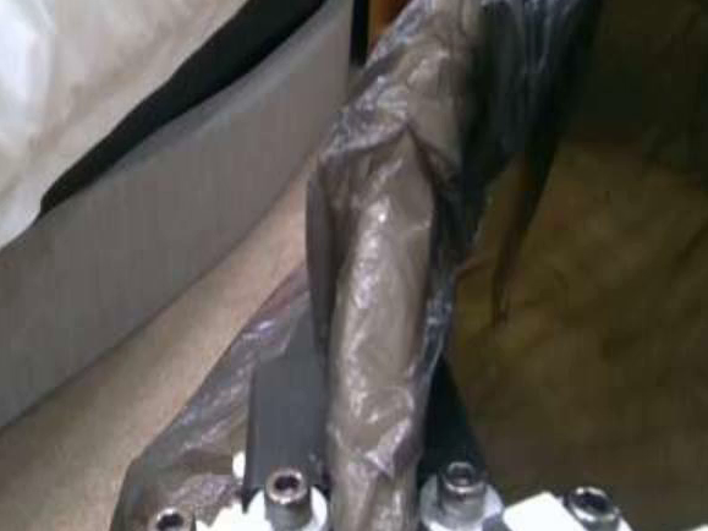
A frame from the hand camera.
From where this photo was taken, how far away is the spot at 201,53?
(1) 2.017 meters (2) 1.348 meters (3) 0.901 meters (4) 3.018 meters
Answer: 3
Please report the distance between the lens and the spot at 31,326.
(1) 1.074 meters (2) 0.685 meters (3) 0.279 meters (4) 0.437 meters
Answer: 2
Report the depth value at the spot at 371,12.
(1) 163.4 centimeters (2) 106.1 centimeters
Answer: 1
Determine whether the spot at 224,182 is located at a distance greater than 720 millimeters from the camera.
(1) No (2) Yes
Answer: 2
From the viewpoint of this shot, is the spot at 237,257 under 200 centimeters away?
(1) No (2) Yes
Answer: 2
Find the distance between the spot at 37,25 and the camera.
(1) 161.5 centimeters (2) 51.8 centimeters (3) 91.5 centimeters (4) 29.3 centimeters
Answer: 2
